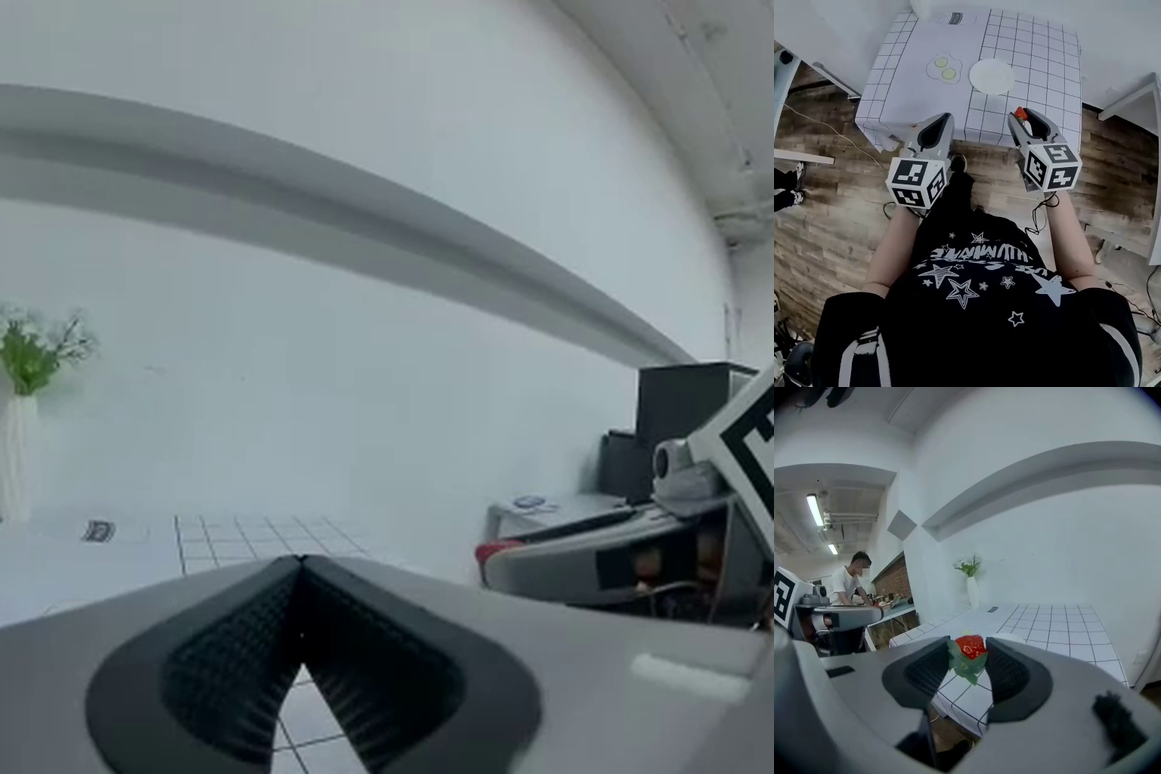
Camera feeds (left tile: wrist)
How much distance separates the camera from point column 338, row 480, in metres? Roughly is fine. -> 0.84 metres
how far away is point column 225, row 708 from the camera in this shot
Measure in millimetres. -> 63 millimetres
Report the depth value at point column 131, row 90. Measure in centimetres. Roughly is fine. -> 42 centimetres
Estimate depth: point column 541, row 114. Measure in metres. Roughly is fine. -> 1.12 metres
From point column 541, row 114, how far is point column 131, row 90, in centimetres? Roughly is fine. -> 126 centimetres
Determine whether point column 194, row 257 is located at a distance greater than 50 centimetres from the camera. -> yes
